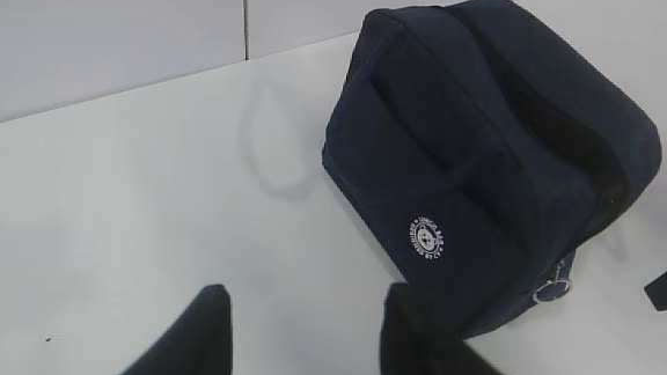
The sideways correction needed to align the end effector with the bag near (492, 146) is 5 inches right.
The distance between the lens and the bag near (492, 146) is 14 inches.
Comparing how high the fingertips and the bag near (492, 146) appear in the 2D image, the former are lower.
